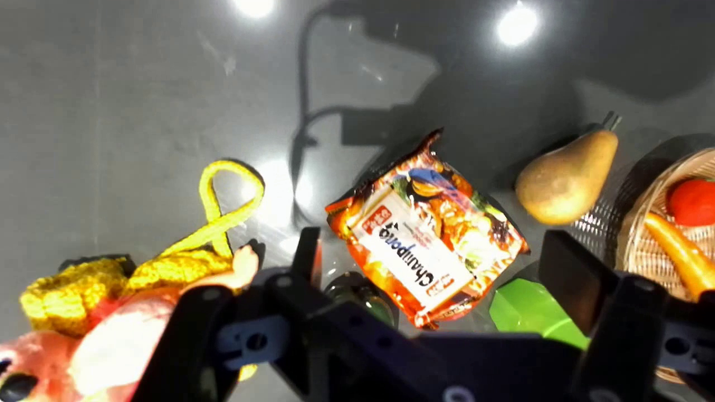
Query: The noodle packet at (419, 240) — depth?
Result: Roughly 37.5 cm.
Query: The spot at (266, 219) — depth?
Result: Roughly 40.4 cm.
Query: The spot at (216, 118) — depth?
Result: Roughly 38.5 cm.
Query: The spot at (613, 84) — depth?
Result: Roughly 39.8 cm.
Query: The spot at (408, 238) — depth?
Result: Roughly 37.4 cm.
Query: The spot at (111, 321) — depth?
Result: Roughly 32.3 cm.
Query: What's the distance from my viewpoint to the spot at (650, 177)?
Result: Around 41.7 cm.
